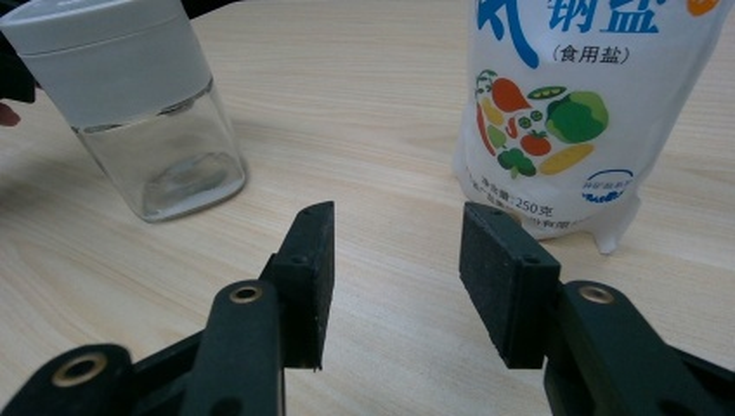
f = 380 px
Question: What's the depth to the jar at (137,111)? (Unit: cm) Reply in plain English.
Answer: The z-distance from the camera to the jar at (137,111) is 18 centimetres.

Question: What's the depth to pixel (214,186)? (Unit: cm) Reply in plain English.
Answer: The z-distance from the camera to pixel (214,186) is 22 centimetres.

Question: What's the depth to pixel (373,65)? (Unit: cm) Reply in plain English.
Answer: The z-distance from the camera to pixel (373,65) is 37 centimetres.

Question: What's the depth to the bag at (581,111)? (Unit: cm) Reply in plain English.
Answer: The z-distance from the camera to the bag at (581,111) is 13 centimetres.

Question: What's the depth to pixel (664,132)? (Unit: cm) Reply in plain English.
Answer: The z-distance from the camera to pixel (664,132) is 13 centimetres.

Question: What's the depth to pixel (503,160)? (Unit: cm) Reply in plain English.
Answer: The z-distance from the camera to pixel (503,160) is 16 centimetres.

